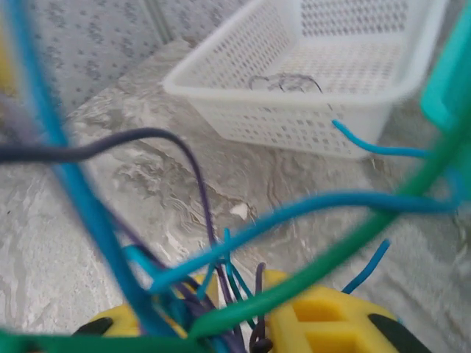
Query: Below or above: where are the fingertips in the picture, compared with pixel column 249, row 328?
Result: above
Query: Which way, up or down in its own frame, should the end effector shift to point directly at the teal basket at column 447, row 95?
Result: up
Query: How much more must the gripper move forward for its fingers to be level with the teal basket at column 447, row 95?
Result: 12.8 cm
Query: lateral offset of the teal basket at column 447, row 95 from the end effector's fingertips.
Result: right: 14.2 cm
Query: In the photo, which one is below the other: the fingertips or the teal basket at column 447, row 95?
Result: the fingertips
